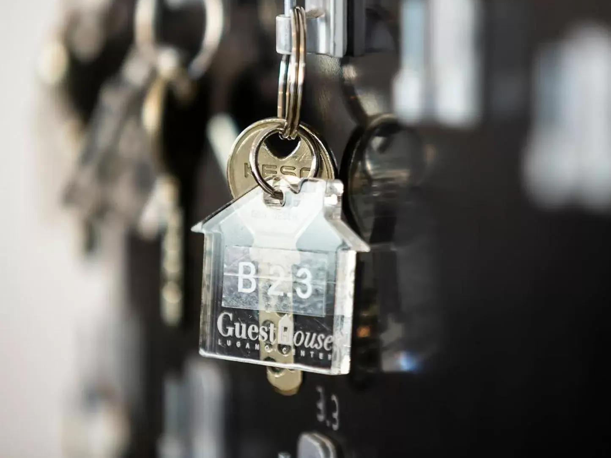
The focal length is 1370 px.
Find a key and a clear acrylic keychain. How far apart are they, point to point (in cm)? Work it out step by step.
Key: at (278, 173), depth ≈ 28.2 cm
Clear acrylic keychain: at (281, 263), depth ≈ 27.4 cm
Offset in the image plane ≈ 1.8 cm
Depth offset = 28.2 - 27.4 = 0.8 cm
Straight-line distance = sqrt(offset in the image plane^2 + depth offset^2) = sqrt(1.8^2 + 0.8^2) = 2.0 cm
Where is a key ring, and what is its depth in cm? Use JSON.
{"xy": [292, 76], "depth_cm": 27.5}
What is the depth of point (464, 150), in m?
0.272
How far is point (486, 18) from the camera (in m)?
0.266
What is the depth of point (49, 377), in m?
0.361
